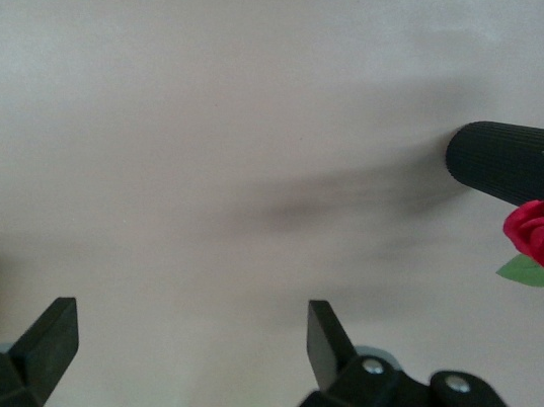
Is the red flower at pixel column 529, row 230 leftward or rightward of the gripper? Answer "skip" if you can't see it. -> right
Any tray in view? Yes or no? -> No
